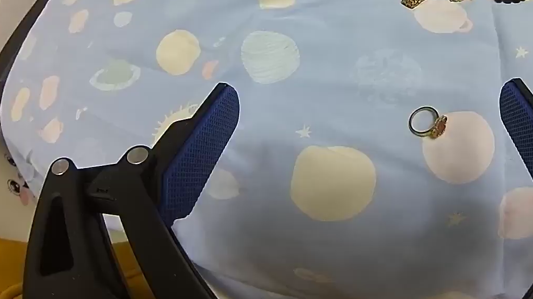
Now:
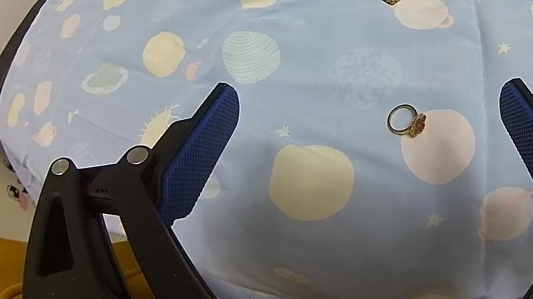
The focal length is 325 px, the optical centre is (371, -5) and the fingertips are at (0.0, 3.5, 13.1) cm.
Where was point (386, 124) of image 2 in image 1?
[408, 125]
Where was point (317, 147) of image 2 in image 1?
[339, 148]
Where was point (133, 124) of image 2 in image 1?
[146, 122]
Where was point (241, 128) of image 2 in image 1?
[248, 129]
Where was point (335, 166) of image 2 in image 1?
[357, 166]
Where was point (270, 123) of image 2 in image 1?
[291, 123]
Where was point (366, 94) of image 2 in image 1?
[388, 95]
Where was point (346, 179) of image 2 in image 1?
[368, 179]
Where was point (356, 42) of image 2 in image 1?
[377, 44]
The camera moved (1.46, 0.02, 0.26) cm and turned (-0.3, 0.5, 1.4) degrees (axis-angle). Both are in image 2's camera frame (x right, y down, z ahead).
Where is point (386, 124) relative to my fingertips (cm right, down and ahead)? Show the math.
Match in image 1: (408, 125)
Lens distortion: too large to triangulate
Depth by eye ≈ 19.5 cm
Right of the camera ≈ 1.0 cm
Down from the camera ≈ 8.2 cm
Offset = (right, down, depth) - fingertips = (1.0, 8.2, 19.5) - (0.0, 3.5, 13.1) = (1.0, 4.7, 6.4) cm
Between the fingers? no
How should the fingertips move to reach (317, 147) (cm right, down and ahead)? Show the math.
Match in image 1: (339, 148)
Lens distortion: too large to triangulate
Depth by eye ≈ 18.7 cm
Right of the camera ≈ -3.4 cm
Down from the camera ≈ 9.6 cm
Offset = (right, down, depth) - fingertips = (-3.4, 9.6, 18.7) - (0.0, 3.5, 13.1) = (-3.4, 6.1, 5.6) cm
Between the fingers? no
